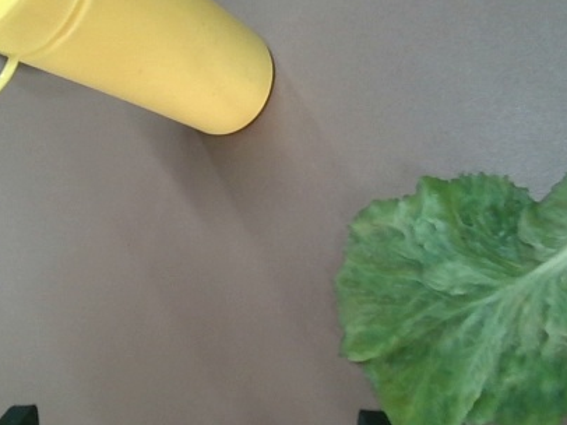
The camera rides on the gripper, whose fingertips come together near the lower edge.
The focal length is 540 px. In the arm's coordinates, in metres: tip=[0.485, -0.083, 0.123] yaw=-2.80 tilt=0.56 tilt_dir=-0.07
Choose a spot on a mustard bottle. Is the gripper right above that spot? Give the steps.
Mustard bottle: at (104, 14)
Going straight down, the gripper lands at: (343, 363)
Error right in the image ≈ -0.040 m
Error up in the image ≈ 0.141 m
Image right, in the arm's axes = (cos(yaw), sin(yaw)) = (cos(-2.80), sin(-2.80)) = (-0.942, -0.335)
Image up, in the arm's axes = (-sin(yaw), cos(yaw)) = (0.335, -0.942)
Move = error right × image right + error up × image up = -0.040 × (-0.942, -0.335) + 0.141 × (0.335, -0.942) = (0.085, -0.119) m
Goal = tip + move = (0.485, -0.083) + (0.085, -0.119) = (0.570, -0.202) m
Distance to move = √(0.085² + (-0.119)²) = 0.146 m
Lined up (within 0.02 m)? 0.146 ≥ 0.02, so no
